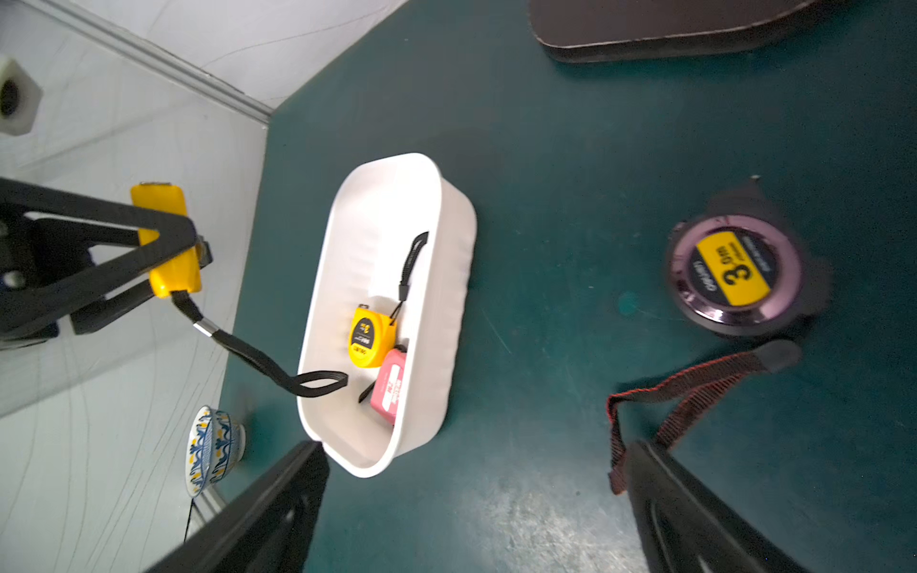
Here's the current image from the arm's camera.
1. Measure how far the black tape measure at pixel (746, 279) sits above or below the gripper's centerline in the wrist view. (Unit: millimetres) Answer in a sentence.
Looking through the wrist camera, the vertical separation between the gripper's forward line and the black tape measure at pixel (746, 279) is 21 millimeters up.
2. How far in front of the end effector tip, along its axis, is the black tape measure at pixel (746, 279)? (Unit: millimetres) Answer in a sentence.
The fingertips would draw even with the black tape measure at pixel (746, 279) after a forward move of 72 millimeters.
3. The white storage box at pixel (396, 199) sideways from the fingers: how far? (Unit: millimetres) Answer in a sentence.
The TCP must translate sideways to align with the white storage box at pixel (396, 199), by 85 millimeters to the left.
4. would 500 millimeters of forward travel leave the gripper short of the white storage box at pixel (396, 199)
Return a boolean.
False
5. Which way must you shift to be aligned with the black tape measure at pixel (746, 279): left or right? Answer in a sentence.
To center on the black tape measure at pixel (746, 279), the arm must translate right.
